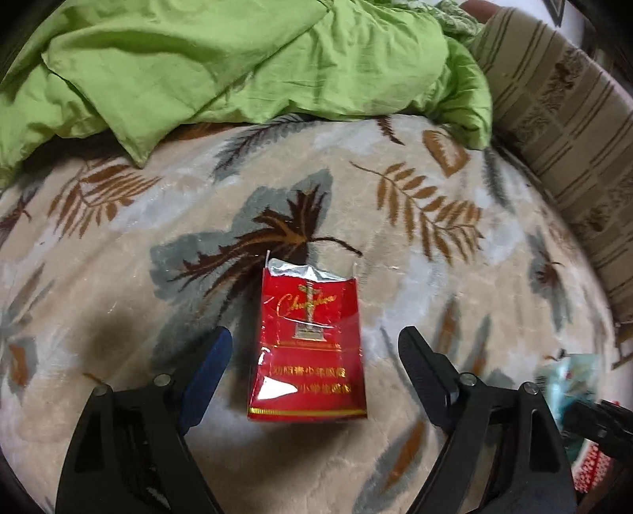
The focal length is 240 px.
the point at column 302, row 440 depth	10.1 cm
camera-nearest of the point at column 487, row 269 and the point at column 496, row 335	the point at column 496, row 335
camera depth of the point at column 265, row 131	24.9 cm
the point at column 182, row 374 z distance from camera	7.0 cm
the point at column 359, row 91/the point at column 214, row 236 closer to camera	the point at column 214, row 236
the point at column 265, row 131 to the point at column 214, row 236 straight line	16.4 cm
